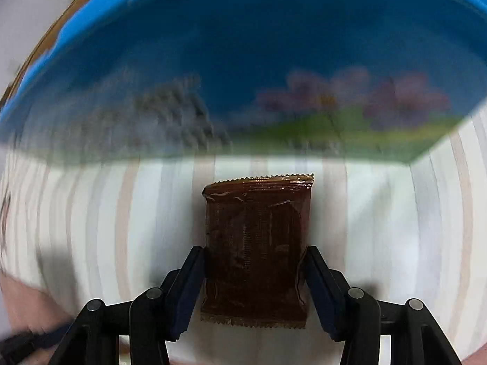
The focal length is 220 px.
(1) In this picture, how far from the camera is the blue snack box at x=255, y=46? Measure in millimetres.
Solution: That's 40 millimetres.
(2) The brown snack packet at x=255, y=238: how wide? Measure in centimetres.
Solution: 4.7 centimetres, roughly.
